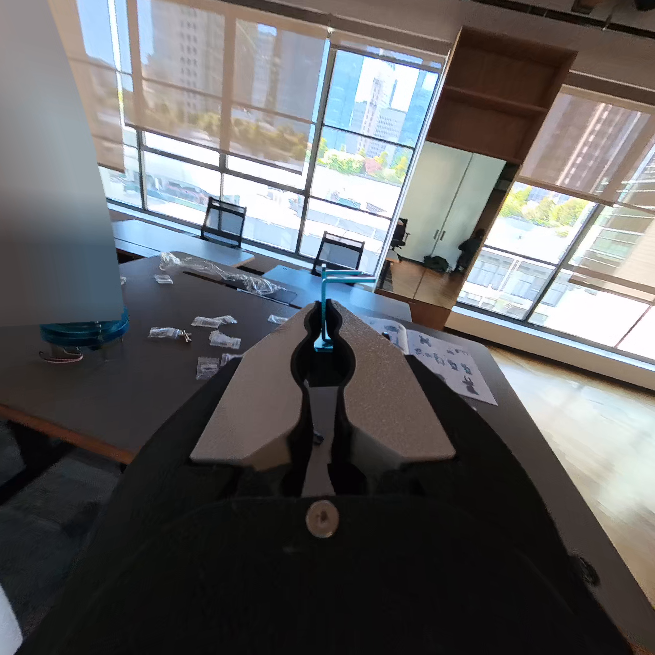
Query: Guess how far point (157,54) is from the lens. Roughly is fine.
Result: Looks like 329 cm.
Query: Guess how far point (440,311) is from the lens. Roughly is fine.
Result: Looks like 333 cm.
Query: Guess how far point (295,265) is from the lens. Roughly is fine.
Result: Looks like 376 cm.
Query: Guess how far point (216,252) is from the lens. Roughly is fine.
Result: Looks like 236 cm.
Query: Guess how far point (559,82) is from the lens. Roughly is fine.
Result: Looks like 236 cm.
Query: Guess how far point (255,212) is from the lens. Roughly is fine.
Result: Looks like 393 cm.
